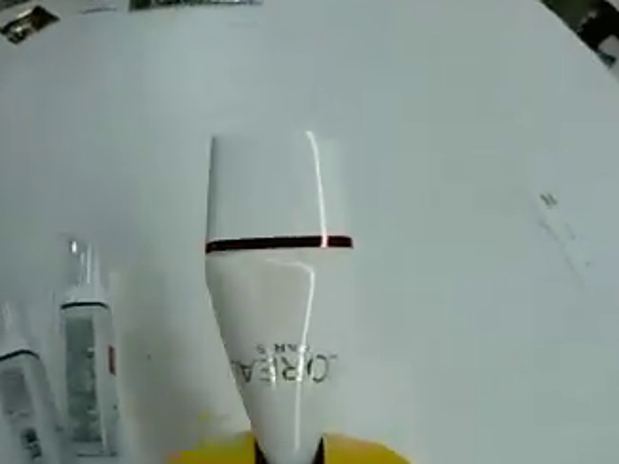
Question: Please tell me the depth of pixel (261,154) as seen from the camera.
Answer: 4.4in.

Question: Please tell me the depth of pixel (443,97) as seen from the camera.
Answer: 15.5in.

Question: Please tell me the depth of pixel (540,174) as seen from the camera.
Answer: 14.7in.

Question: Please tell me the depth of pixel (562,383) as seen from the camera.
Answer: 10.3in.

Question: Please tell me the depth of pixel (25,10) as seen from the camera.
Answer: 13.9in.

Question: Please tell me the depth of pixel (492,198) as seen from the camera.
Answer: 13.2in.

